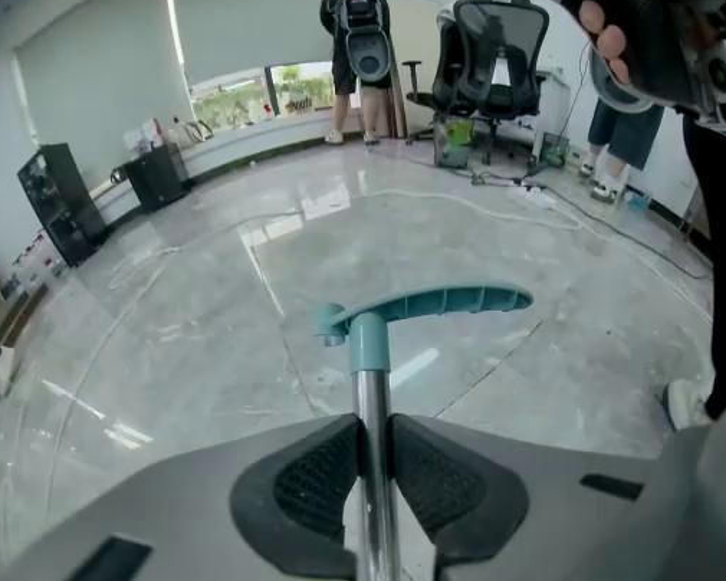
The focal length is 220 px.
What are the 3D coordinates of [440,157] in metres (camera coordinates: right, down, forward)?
(0.424, -0.757, 1.092)

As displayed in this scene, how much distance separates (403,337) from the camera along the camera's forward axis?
13.42 inches

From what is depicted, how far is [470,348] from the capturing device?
309mm

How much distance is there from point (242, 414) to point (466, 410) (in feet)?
1.05

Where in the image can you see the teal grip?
[433, 307]

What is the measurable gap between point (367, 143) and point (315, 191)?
154.8cm

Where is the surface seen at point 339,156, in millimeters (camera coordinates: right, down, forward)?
(-189, -1070, 1603)

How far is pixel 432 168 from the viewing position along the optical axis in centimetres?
108.9

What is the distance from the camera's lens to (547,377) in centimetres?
25.1

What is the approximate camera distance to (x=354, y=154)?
5.187 feet

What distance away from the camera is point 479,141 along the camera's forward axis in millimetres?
1642

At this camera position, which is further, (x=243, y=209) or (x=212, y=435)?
(x=243, y=209)

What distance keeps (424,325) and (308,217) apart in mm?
562

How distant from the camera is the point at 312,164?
1453 millimetres

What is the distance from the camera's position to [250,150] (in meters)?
2.01

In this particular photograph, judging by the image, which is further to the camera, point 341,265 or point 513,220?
point 513,220

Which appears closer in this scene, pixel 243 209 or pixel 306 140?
pixel 243 209

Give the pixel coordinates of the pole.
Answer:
(373, 537)

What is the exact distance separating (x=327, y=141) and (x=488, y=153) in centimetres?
172.2
